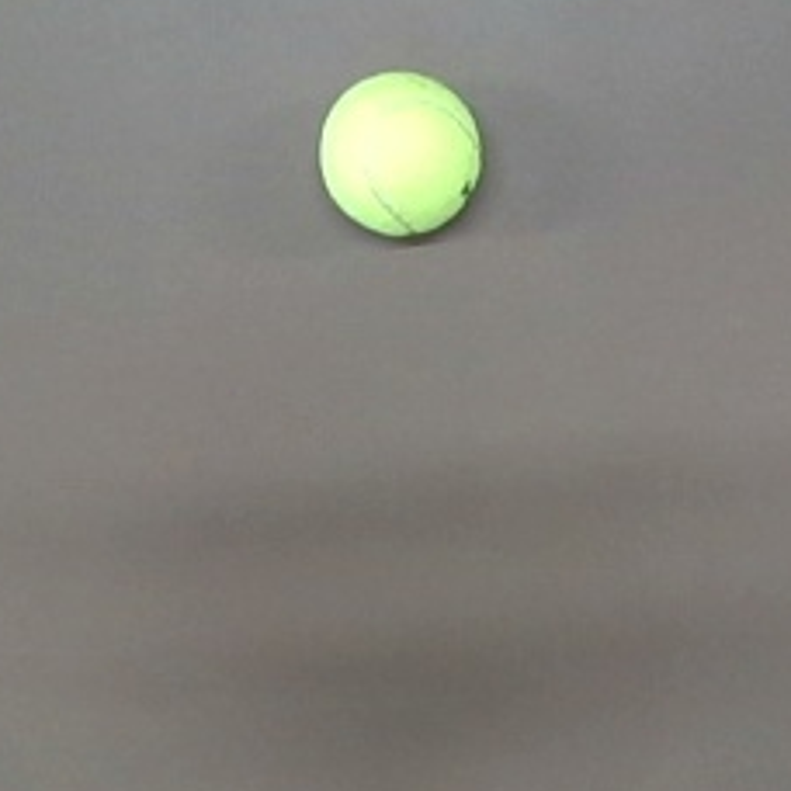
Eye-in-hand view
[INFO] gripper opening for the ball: 6.4 centimeters
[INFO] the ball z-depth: 53.3 centimeters
